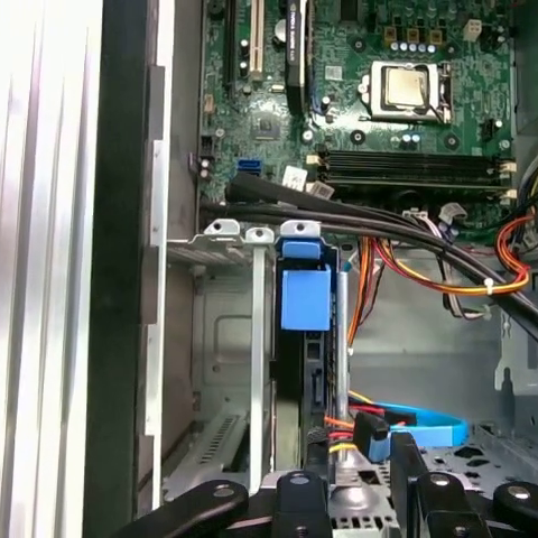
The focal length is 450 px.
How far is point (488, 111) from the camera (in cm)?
35.3
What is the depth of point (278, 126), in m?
0.34
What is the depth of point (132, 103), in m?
0.18
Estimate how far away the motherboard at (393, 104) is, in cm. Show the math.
Real size ≈ 24.4 cm
Opposite edges: (201, 104), (510, 104)
Apparent size = 510 - 201 = 309 px
Distance from the camera = focal length × real size / apparent size = 450 × 24.4 / 309 = 35.5 cm
